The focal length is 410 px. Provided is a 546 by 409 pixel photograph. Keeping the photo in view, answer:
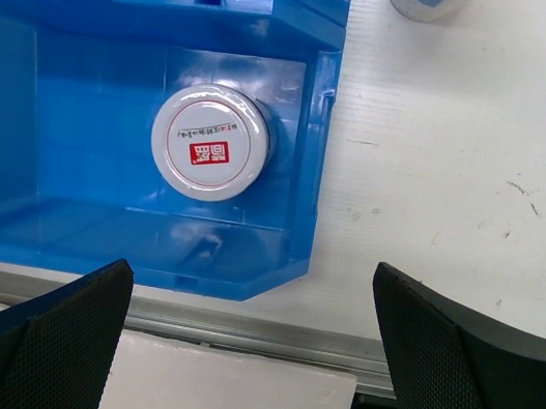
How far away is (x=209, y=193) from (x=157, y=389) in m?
0.230

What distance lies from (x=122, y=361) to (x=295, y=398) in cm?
15.7

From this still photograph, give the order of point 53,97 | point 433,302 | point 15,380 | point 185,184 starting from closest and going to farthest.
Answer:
point 15,380
point 433,302
point 185,184
point 53,97

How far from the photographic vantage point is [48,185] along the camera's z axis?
32.7 centimetres

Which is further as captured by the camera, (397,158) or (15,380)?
(397,158)

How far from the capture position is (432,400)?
0.095 m

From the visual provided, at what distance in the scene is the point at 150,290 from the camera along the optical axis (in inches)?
13.44

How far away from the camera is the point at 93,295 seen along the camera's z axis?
0.386 feet

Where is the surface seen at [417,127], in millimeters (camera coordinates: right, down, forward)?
(104, -55, 298)

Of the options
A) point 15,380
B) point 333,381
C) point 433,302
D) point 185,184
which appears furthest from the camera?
point 333,381

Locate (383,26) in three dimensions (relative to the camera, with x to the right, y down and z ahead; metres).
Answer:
(0.077, -0.123, 0.287)

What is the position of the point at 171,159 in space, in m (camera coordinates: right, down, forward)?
(-0.054, -0.023, 0.216)

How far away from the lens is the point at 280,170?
1.016 ft

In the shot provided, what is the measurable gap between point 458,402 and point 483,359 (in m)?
0.015

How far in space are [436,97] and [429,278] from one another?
137 millimetres

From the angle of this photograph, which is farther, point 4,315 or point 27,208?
point 27,208

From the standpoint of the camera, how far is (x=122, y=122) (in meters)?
0.314

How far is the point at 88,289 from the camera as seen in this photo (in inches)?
4.51

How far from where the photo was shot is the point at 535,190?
0.299m

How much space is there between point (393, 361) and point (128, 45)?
0.926 ft

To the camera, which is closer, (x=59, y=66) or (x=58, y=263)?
(x=58, y=263)

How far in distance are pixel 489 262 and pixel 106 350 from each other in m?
0.290

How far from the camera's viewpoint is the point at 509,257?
310 millimetres
